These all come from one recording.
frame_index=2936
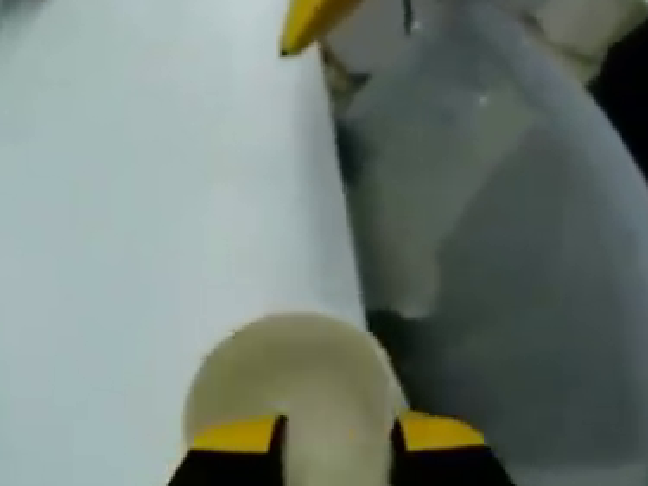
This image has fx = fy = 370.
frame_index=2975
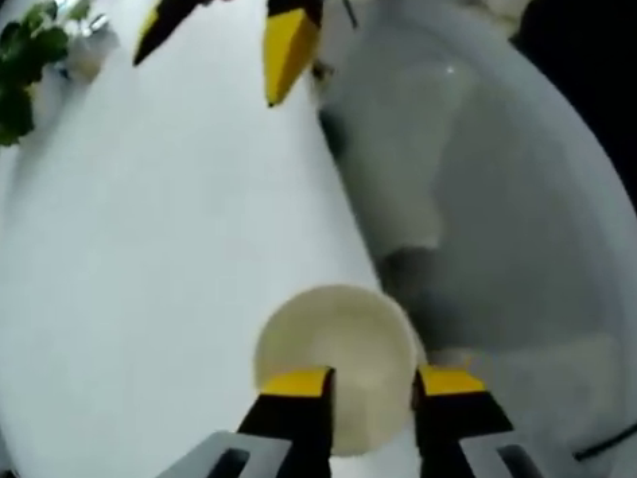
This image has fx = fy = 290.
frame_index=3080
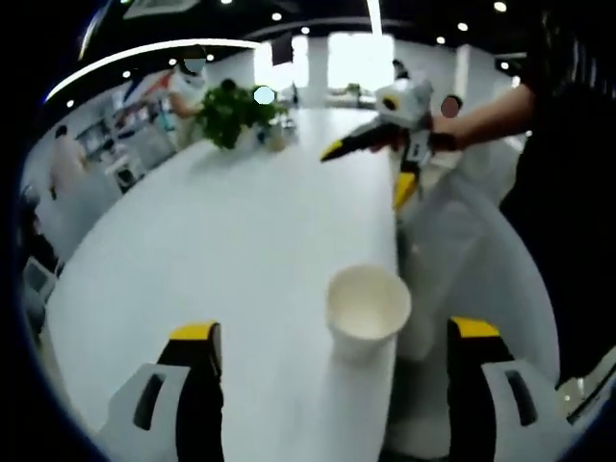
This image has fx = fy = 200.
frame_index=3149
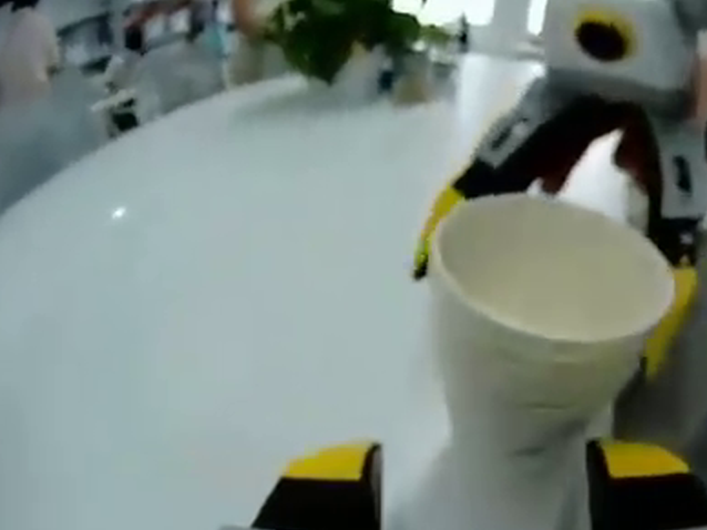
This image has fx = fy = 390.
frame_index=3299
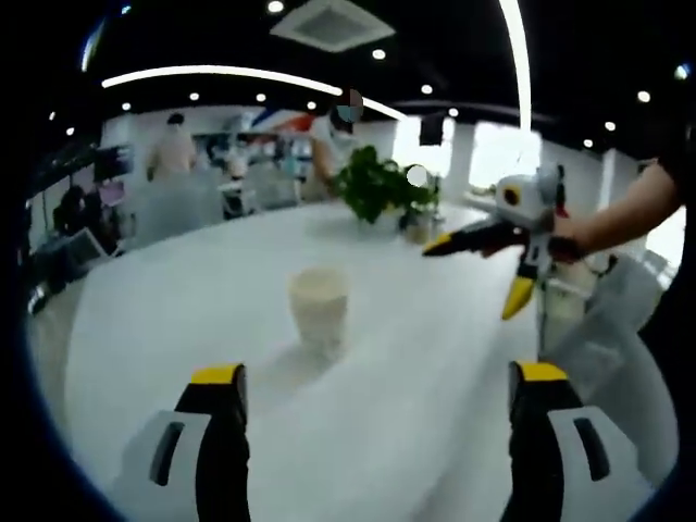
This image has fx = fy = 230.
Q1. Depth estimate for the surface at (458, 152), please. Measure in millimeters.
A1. 4514 mm

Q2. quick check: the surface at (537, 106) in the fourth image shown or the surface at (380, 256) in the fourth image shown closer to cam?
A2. the surface at (537, 106) in the fourth image shown

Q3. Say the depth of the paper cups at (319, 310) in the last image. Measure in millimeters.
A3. 248 mm

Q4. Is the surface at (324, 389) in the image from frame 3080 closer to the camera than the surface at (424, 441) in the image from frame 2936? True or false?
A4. false

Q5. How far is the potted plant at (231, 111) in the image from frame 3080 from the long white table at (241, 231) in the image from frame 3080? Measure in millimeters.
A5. 464 mm

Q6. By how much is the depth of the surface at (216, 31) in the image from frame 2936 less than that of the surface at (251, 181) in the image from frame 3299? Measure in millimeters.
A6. 1848 mm

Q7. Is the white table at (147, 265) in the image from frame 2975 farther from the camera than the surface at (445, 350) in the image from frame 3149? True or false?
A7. true

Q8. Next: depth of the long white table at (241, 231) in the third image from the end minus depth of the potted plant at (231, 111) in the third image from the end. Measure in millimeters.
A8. -147 mm

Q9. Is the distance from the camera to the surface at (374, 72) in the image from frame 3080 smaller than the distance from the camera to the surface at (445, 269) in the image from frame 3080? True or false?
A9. false

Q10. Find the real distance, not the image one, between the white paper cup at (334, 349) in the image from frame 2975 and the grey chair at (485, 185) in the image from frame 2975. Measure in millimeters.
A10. 142 mm

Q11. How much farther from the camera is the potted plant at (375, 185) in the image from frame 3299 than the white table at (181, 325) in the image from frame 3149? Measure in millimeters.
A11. 439 mm

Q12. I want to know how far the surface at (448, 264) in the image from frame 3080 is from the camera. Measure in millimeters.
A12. 258 mm

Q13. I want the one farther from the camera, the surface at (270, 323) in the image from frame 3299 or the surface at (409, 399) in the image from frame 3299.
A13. the surface at (270, 323) in the image from frame 3299

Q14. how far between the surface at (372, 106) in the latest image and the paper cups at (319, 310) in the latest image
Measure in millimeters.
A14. 5695 mm

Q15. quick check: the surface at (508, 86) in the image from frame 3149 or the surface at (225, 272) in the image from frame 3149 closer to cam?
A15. the surface at (225, 272) in the image from frame 3149

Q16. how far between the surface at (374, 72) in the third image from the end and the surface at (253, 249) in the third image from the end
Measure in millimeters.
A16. 5144 mm

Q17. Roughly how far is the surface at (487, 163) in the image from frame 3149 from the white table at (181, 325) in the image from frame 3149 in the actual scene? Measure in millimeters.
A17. 236 mm

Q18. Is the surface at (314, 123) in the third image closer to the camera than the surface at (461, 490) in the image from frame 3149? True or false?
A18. false

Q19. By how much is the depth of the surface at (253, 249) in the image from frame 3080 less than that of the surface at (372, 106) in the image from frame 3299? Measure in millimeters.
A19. 4117 mm

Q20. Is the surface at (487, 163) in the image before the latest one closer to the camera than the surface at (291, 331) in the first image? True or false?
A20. false

